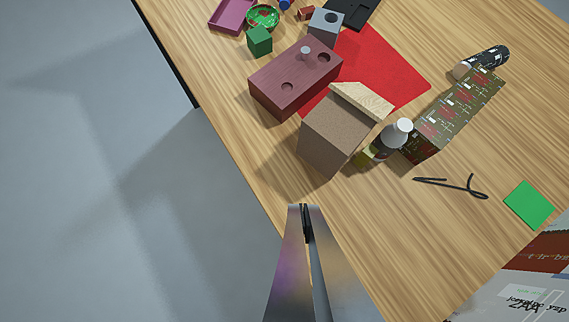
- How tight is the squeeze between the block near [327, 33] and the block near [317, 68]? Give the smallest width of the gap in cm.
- 3.2 centimetres.
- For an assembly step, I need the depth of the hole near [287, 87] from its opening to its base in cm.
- 0.6 centimetres.
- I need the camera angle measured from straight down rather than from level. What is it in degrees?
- 20°.
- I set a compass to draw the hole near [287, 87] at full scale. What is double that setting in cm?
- 2.7 centimetres.
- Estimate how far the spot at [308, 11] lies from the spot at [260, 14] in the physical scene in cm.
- 13.9 centimetres.
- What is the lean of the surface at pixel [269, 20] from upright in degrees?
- 90°.
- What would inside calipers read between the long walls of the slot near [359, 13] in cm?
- 3.1 centimetres.
